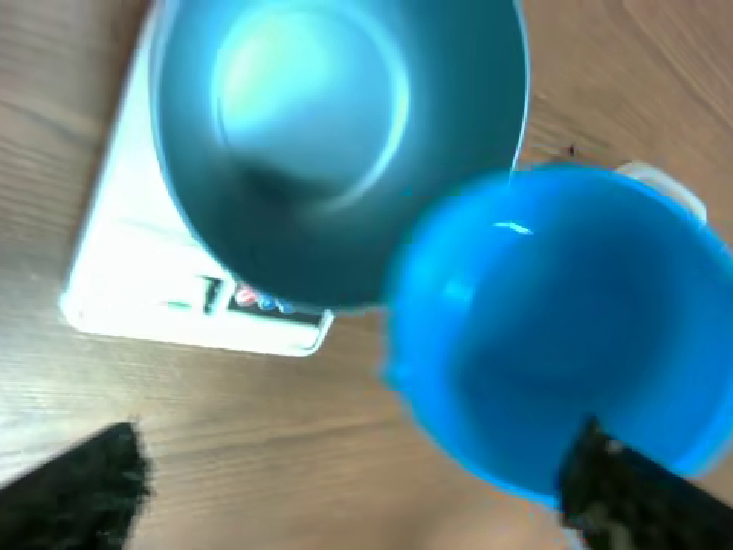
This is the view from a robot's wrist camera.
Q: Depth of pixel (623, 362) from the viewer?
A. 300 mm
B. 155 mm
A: B.
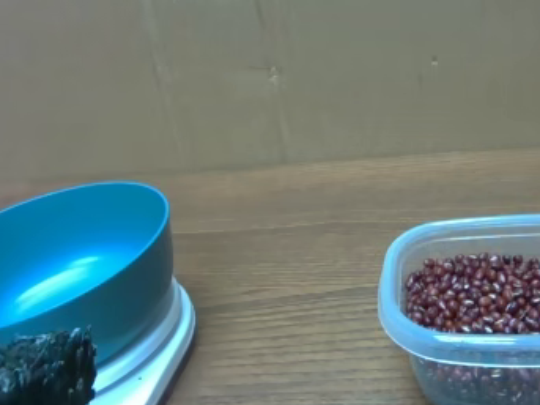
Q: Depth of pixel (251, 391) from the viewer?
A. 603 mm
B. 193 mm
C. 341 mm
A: C.
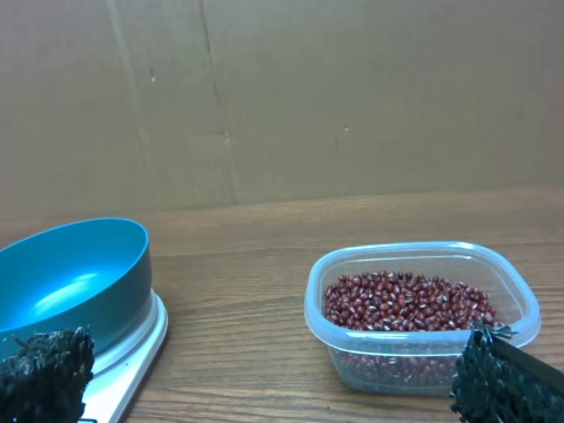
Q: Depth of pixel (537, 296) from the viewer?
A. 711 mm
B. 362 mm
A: B.
